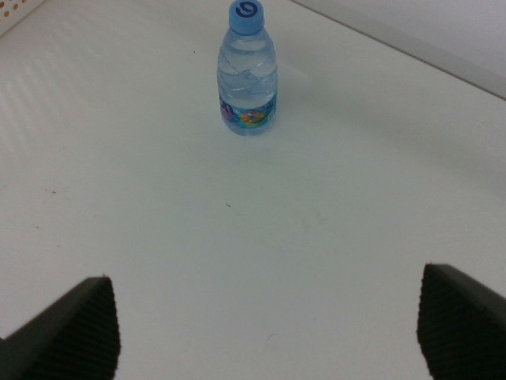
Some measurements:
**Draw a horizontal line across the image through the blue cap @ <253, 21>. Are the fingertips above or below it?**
below

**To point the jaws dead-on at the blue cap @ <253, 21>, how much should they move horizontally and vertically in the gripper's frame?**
left by 0.3 cm and up by 6.8 cm

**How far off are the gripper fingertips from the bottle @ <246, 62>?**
roughly 39.0 cm

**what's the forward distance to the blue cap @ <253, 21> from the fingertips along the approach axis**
roughly 36.6 cm

